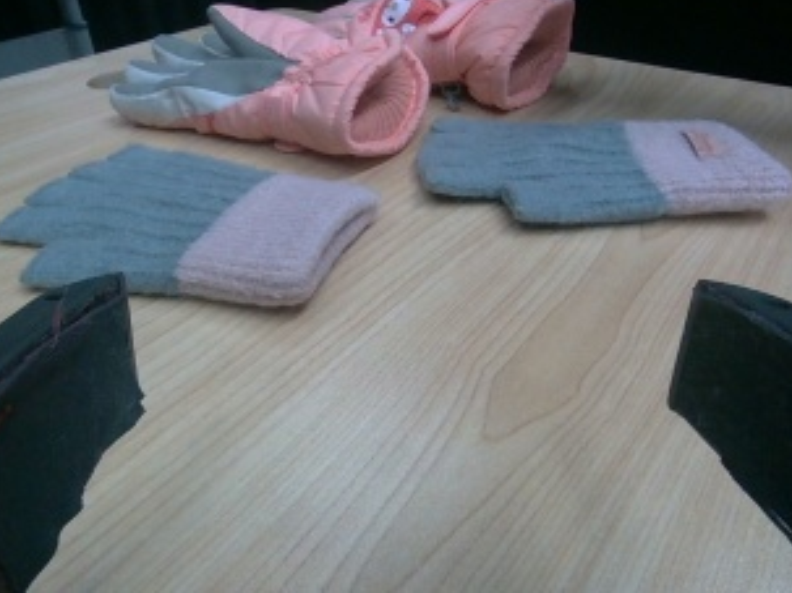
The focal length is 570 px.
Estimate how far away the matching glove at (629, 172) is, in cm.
23.7
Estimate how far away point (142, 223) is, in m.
0.237
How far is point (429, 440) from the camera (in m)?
0.156
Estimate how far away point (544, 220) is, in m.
0.236
